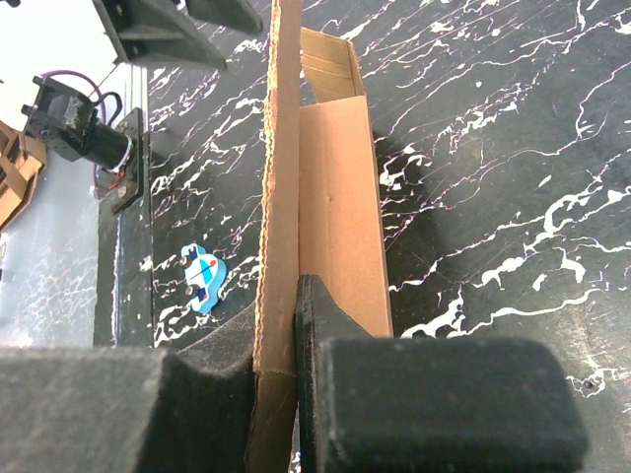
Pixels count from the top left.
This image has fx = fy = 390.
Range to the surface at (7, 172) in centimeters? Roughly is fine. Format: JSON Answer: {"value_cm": 86}
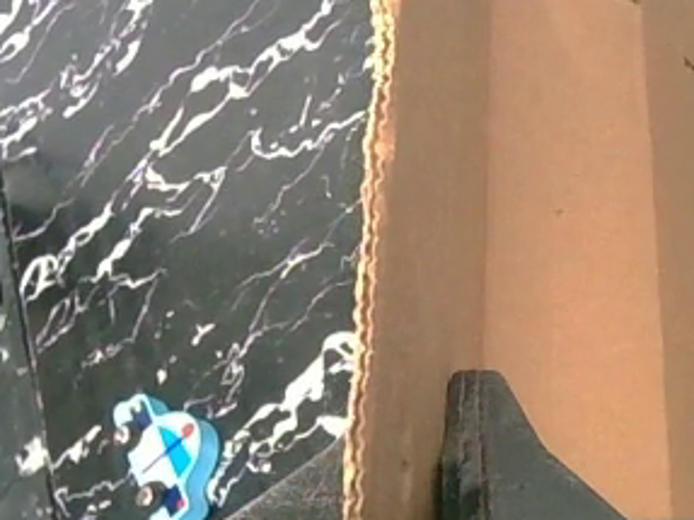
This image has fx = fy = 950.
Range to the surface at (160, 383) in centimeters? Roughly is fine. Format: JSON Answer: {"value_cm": 52}
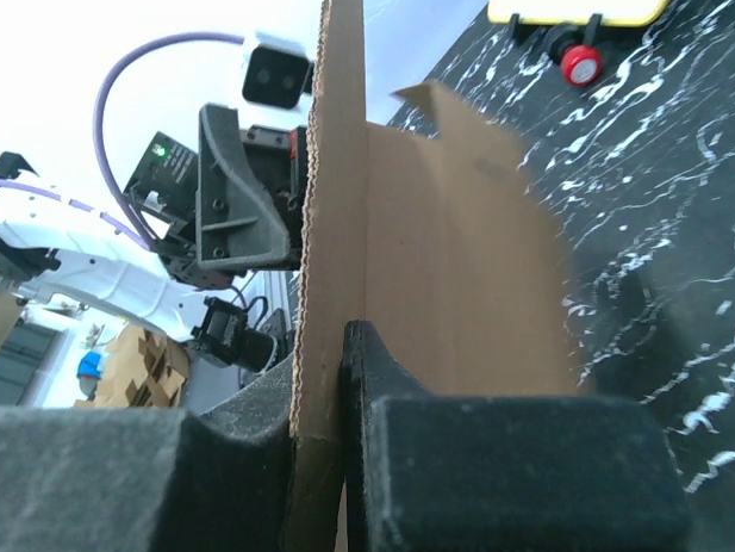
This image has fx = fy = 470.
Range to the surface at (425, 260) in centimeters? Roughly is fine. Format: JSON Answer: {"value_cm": 24}
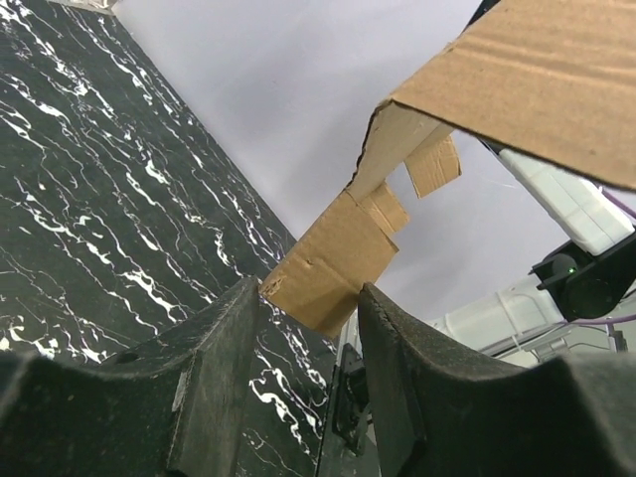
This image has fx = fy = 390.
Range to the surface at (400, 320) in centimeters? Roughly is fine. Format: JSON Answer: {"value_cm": 10}
